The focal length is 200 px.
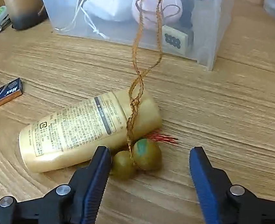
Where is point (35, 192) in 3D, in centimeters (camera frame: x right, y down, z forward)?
(-7.6, 6.0, 12.6)

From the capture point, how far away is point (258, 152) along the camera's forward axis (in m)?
0.128

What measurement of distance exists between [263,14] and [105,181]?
382mm

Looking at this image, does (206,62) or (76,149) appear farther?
(206,62)

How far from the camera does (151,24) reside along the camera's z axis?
0.195m

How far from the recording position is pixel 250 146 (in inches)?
5.23

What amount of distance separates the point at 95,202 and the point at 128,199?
0.154 ft

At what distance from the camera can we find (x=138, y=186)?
12.5 centimetres

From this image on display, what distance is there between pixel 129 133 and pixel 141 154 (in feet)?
0.055

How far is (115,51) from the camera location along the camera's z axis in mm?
234

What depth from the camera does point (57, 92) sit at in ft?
0.644

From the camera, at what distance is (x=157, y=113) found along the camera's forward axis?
13.5cm

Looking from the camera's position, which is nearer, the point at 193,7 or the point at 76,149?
the point at 76,149

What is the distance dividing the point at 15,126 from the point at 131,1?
172 mm

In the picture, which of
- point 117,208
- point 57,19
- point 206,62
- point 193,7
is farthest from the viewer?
point 57,19

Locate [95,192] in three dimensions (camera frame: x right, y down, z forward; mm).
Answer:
(-18, 35, 80)

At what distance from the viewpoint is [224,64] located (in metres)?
0.199

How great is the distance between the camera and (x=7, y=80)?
0.747 ft

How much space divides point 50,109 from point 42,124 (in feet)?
0.172

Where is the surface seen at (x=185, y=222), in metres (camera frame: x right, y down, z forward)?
(0.028, 0.067, 0.105)

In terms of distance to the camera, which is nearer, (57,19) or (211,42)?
(211,42)

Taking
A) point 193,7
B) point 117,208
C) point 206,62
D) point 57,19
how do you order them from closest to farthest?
point 117,208 < point 193,7 < point 206,62 < point 57,19

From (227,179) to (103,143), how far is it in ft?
0.252
